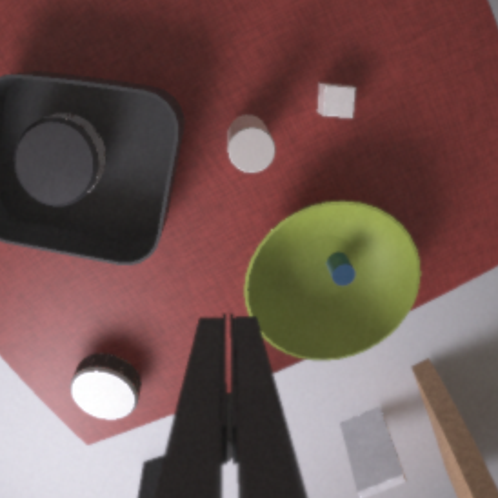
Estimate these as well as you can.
Distance from the claw tips to the cube is estimated at 32 centimeters.
The hand is nearer to either the can at 59,159 or the can at 106,386, and that one is the can at 59,159.
In the pointing direction, the distance still to close between the jaws and the cylinder at 249,144 is 26 centimeters.
Relative to the gripper, the bowl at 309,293 is on the right.
The distance from the fingertips to the cylinder at 340,269 is 35 centimeters.
With respect to the fingers, the bin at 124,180 is located on the left.
